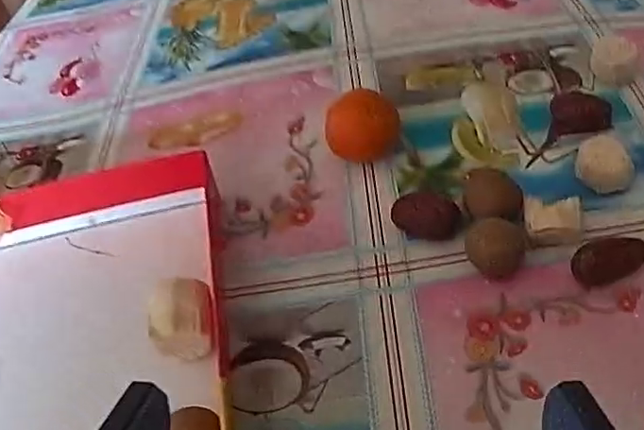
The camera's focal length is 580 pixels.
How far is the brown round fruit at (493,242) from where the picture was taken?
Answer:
About 0.205 metres.
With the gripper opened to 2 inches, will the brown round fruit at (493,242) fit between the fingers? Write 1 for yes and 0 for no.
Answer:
1
